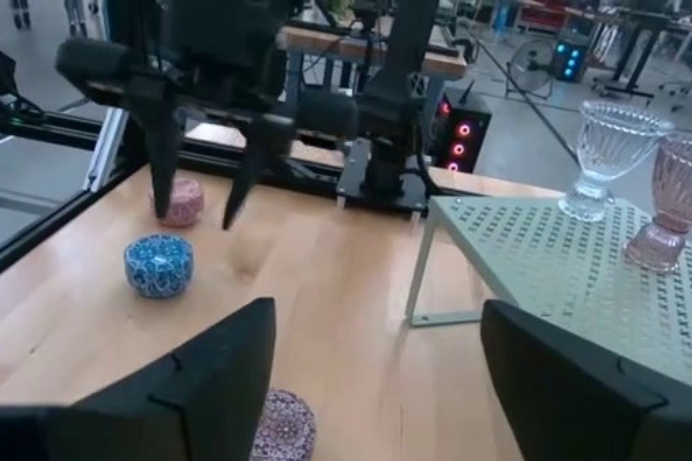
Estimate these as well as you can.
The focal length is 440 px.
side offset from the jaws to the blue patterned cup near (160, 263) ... 178 mm to the left
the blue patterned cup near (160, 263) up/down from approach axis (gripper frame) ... 104 mm down
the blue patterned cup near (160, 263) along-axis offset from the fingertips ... 277 mm
